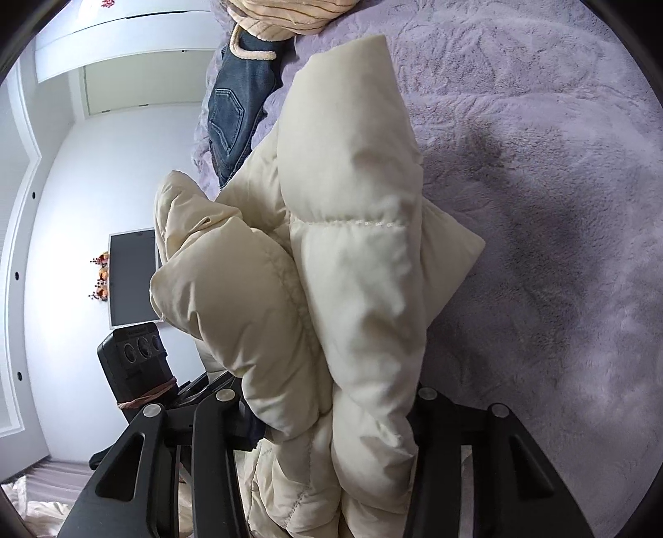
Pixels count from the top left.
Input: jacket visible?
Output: Yes
